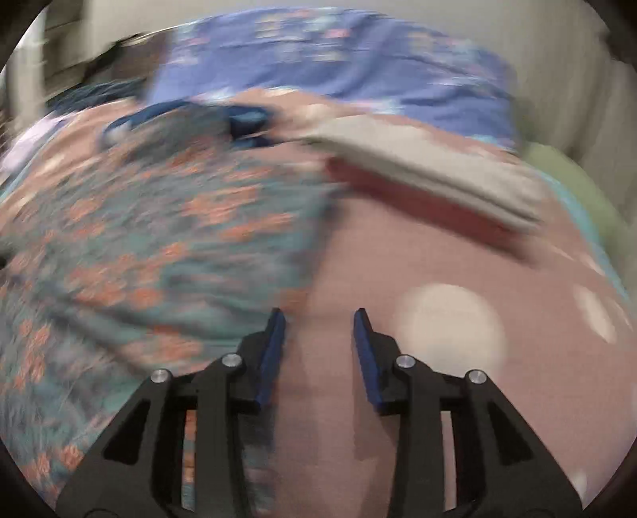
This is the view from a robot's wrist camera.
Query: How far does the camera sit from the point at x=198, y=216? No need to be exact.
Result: Depth: 17 cm.
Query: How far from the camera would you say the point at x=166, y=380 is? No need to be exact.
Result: It's 6 cm away.
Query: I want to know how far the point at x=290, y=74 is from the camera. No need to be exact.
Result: The camera is 71 cm from the point at x=290, y=74.
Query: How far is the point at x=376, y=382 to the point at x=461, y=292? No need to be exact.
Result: The distance is about 10 cm.
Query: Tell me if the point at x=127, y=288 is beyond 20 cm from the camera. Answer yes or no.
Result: No.
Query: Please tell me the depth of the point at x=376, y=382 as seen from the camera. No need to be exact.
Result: Depth: 7 cm.
